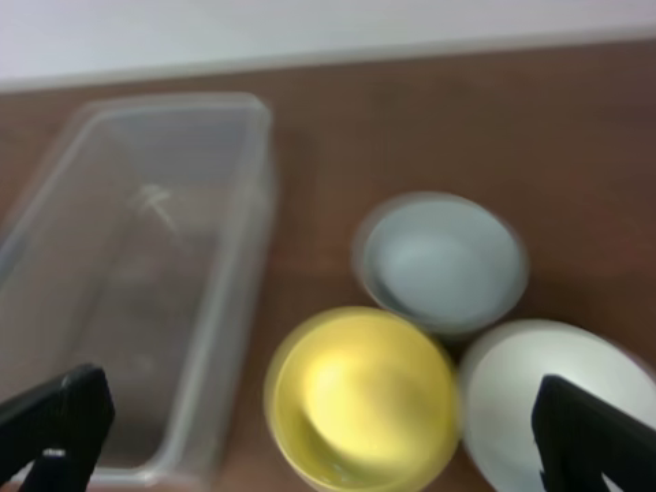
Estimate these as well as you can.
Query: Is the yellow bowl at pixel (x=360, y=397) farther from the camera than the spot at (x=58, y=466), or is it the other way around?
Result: My answer is the yellow bowl at pixel (x=360, y=397).
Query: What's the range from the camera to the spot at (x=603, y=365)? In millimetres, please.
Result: Its depth is about 290 millimetres.
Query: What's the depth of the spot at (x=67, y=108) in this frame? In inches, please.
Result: Its depth is about 23.7 inches.
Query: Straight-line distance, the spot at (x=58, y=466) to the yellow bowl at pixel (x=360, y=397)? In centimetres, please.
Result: Around 26.4 centimetres, point to point.
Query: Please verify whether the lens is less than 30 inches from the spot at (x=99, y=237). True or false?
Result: True
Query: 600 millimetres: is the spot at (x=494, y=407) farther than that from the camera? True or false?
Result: False
